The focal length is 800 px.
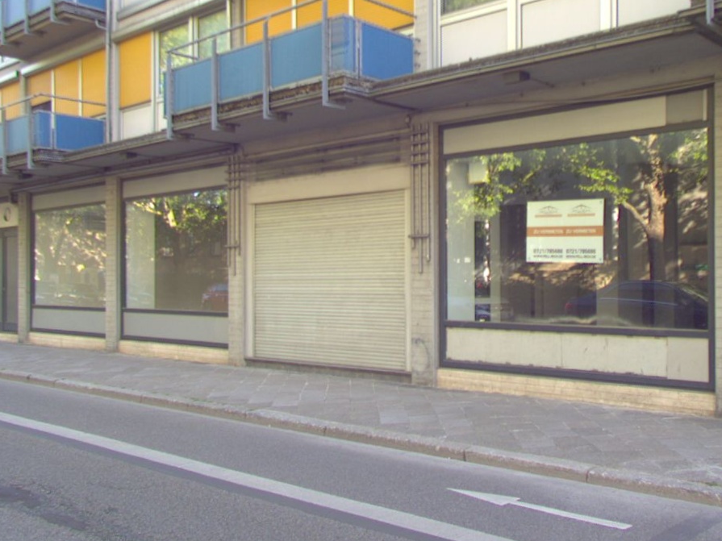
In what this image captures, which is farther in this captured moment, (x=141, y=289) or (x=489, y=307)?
(x=141, y=289)

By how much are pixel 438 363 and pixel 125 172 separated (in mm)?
8101

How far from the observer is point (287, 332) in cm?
1252

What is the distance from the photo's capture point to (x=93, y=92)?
16746 mm

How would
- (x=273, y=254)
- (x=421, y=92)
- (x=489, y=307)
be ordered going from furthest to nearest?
(x=273, y=254) → (x=489, y=307) → (x=421, y=92)

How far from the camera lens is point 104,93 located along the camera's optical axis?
1649 cm

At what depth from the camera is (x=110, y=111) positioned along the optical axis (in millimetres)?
16085

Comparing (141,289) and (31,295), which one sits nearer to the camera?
(141,289)

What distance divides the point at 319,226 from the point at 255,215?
1519 millimetres

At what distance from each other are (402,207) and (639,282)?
6057 mm

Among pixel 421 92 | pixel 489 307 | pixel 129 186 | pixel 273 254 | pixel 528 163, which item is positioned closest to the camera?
pixel 421 92

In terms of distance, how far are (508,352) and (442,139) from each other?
9.17 ft

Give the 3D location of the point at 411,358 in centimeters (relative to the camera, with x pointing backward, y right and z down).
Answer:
(-1075, 68, 114)

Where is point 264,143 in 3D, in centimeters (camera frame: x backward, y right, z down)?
(-1277, -151, -195)

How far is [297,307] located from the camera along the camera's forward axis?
1238cm

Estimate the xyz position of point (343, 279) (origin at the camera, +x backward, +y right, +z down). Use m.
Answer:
(-11.70, -0.25, 0.13)

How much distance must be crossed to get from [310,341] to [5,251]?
1105 centimetres

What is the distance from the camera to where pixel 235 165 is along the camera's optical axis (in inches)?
522

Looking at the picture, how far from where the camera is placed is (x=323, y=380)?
11.7 meters

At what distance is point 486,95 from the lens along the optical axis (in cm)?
969

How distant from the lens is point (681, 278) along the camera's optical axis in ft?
53.0

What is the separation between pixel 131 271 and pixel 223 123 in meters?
5.83

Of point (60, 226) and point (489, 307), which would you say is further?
point (60, 226)
